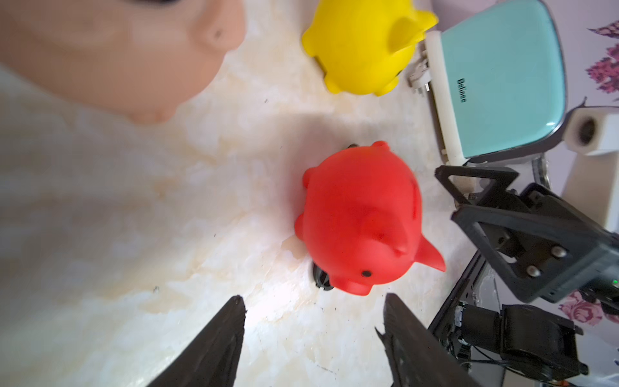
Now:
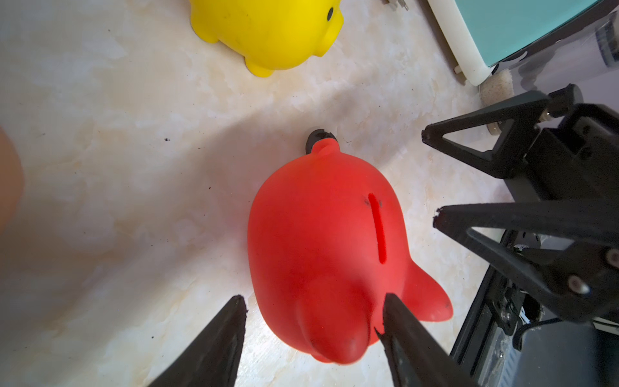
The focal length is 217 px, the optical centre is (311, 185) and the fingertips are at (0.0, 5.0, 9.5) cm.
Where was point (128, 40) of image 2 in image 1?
[265, 28]
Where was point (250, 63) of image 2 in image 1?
[329, 79]
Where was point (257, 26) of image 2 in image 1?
[355, 59]
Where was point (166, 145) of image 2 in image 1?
[265, 104]
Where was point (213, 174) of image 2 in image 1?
[286, 139]
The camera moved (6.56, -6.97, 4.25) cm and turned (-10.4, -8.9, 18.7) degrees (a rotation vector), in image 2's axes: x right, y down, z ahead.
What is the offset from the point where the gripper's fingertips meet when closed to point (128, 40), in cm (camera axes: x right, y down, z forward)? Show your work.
Same point in image 1: (265, 28)
Lens distortion: small
With the camera's turn undone = (265, 28) rotated by (10.4, 8.9, -18.7) degrees = (235, -10)
Shift in x = 235 − 128 = 107 px
Pixels from centre = 235 − 311 = -76 px
Depth = (focal length × move right − pixels from centre × move ahead) ÷ shift = (217 × 6.56 − (-76) × 4.25) ÷ 107 = (1423.52 − (-323)) ÷ 107 = 1746.52 ÷ 107 = 16.3 cm
Right of the camera ≈ -13.8 cm
Down from the camera ≈ -10.2 cm
From the fingertips = (right, down, depth) − fingertips = (-13.8, -10.2, 16.3) − (0.0, 5.0, 9.5) = (-13.8, -15.2, 6.8) cm
Is that point where the fingertips would close? no
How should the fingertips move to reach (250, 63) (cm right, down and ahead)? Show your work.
Same point in image 1: (329, 79)
Lens distortion: small
With the camera's turn undone = (329, 79) rotated by (10.4, 8.9, -18.7) degrees = (320, 17)
Shift in x = 320 − 250 = 70 px
Pixels from centre = 320 − 311 = 9 px
Depth = (focal length × move right − pixels from centre × move ahead) ÷ shift = (217 × 6.56 − 9 × 4.25) ÷ 70 = (1423.52 − 38.25) ÷ 70 = 1385.27 ÷ 70 = 19.8 cm
Right of the camera ≈ -5.6 cm
Down from the camera ≈ -10.5 cm
From the fingertips = (right, down, depth) − fingertips = (-5.6, -10.5, 19.8) − (0.0, 5.0, 9.5) = (-5.6, -15.5, 10.3) cm
Is that point where the fingertips would close? no
